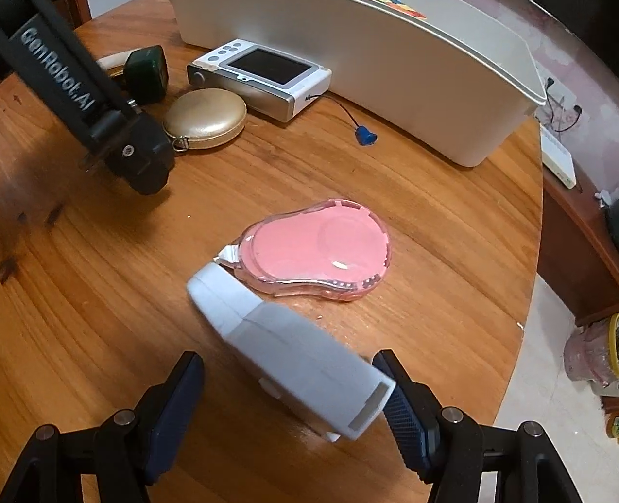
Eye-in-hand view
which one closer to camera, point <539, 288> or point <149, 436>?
point <149, 436>
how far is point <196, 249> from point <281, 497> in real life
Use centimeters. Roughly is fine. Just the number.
12
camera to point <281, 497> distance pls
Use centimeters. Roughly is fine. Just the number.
9
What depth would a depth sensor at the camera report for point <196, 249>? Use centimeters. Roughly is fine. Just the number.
14
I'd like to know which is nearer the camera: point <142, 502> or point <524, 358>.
point <142, 502>
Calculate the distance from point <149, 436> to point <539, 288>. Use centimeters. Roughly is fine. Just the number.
136
